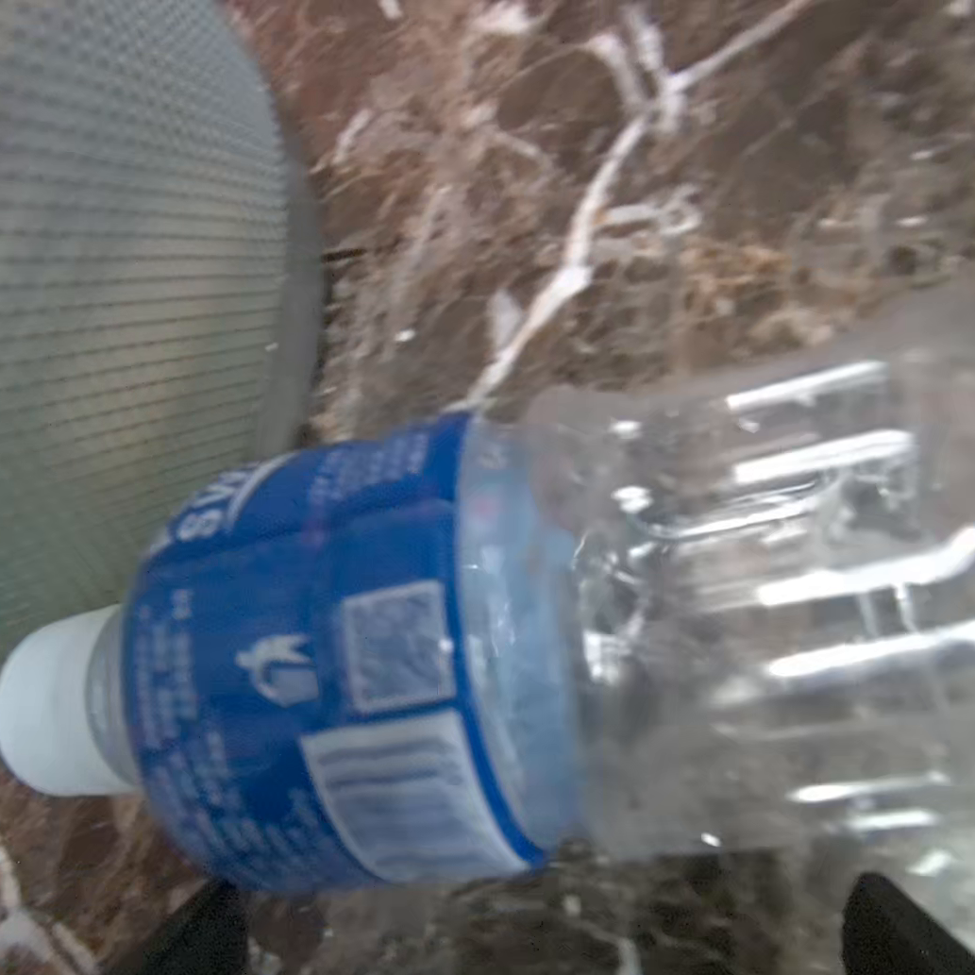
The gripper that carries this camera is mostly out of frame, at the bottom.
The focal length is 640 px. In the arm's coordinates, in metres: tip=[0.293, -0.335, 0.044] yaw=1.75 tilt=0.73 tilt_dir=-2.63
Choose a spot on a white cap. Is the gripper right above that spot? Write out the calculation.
White cap: pixel (44, 710)
Spot straight below the gripper: (578, 862)
Offset right in the image ≈ -0.057 m
Offset up in the image ≈ 0.028 m
Image right, in the arm's axes = (cos(yaw), sin(yaw)) = (cos(1.75), sin(1.75)) = (-0.178, 0.984)
Image up, in the arm's axes = (-sin(yaw), cos(yaw)) = (-0.984, -0.178)
Move = offset right × image right + offset up × image up = -0.057 × (-0.178, 0.984) + 0.028 × (-0.984, -0.178) = (-0.017, -0.061) m
Goal = tip + move = (0.293, -0.335) + (-0.017, -0.061) = (0.276, -0.396) m
Length of the move = √((-0.017)² + (-0.061)²) = 0.063 m
Lined up (within 0.02 m)? 0.063 ≥ 0.02, so no
